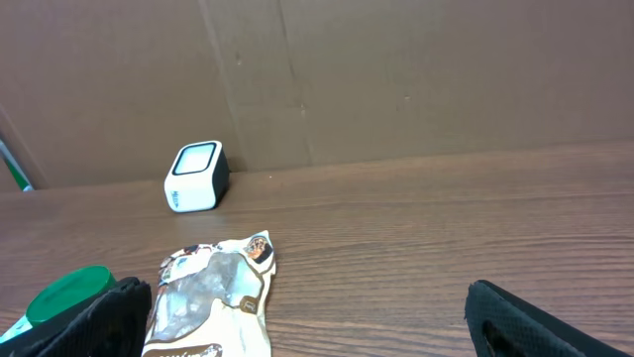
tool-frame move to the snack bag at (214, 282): 4.3 inches left, 6.9 inches down and 7.7 inches forward
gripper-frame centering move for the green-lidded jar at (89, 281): 8.2 inches left and 5.4 inches down
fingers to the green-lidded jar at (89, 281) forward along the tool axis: 6.1 inches
